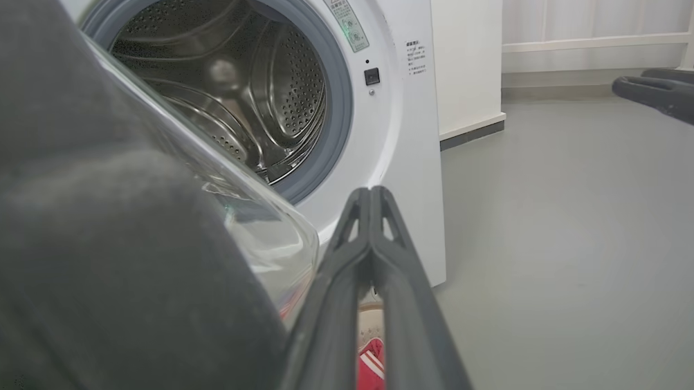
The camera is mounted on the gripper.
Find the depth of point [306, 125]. 52 cm.
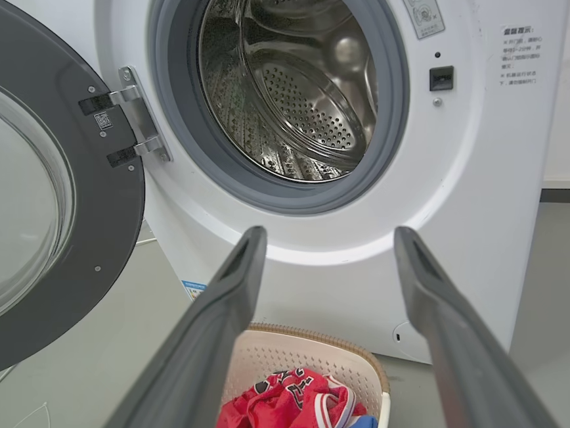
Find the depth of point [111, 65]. 48 cm.
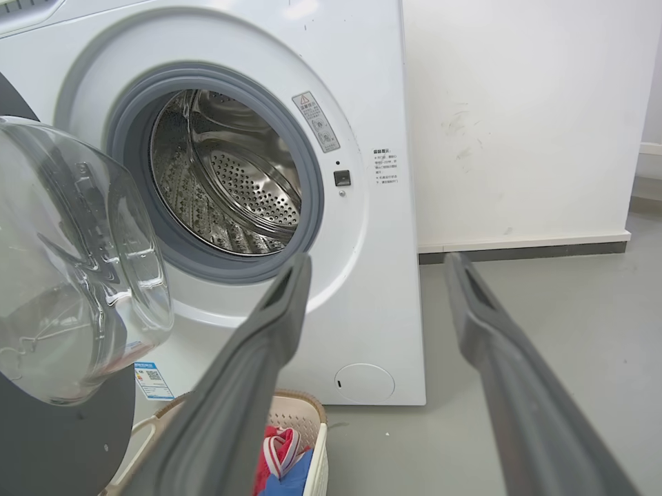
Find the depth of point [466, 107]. 92 cm.
